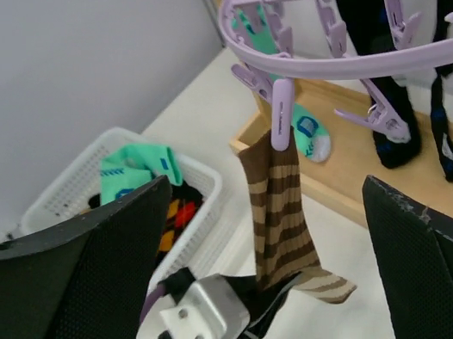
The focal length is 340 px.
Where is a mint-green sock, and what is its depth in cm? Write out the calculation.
Pixel: (133, 166)
Edge pixels: (101, 178), (175, 159)
Apparent size = √((175 - 101)² + (178 - 159)²) = 76 px
True size ≈ 14.5 cm
Depth = focal length · true size / apparent size = 340 · 14.5 / 76 = 64.9 cm
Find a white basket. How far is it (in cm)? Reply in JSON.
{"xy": [65, 196], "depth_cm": 68.7}
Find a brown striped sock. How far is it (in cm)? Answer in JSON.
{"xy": [286, 253], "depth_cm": 32.2}
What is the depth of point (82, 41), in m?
0.743
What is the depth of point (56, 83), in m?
0.731
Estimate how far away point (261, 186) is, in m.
0.281
